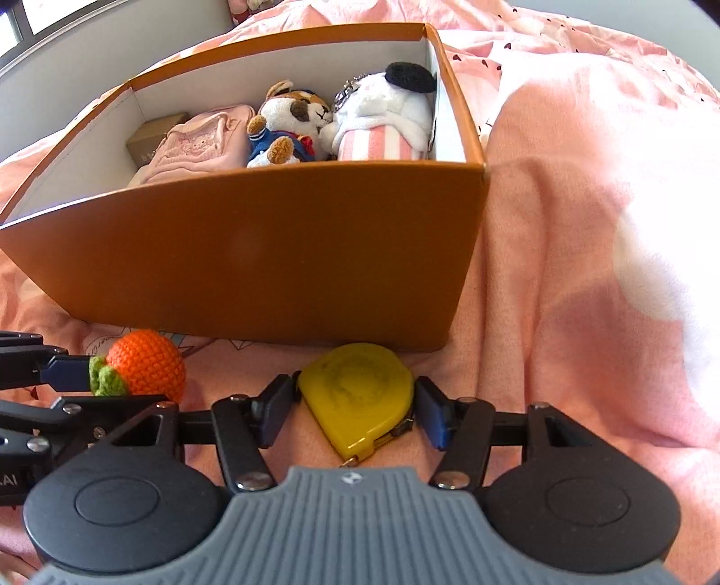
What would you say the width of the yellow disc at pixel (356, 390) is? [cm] Approx. 4.3 cm
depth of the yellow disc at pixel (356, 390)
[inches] Approx. 5.3 in
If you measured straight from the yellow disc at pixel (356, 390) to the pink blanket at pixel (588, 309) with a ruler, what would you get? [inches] Approx. 4.1 in
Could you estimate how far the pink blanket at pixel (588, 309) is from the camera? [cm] Approx. 11.6 cm
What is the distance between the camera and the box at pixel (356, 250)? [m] Approx. 0.110 m
